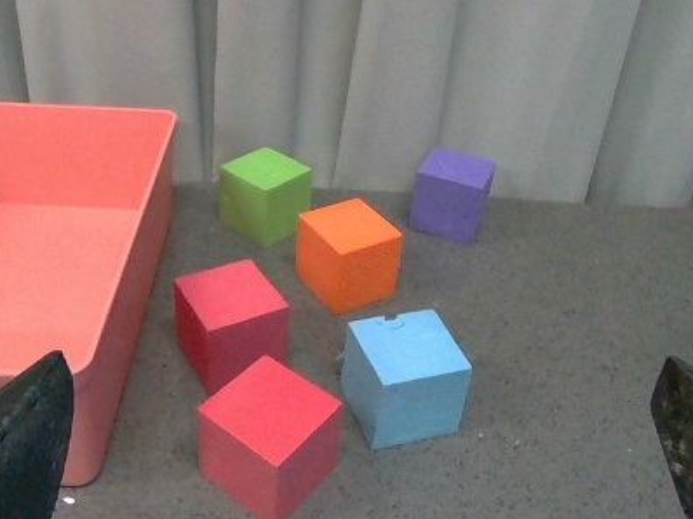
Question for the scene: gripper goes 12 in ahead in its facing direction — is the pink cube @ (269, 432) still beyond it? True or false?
False.
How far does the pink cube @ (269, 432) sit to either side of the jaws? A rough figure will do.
I'd say 1 in to the left.
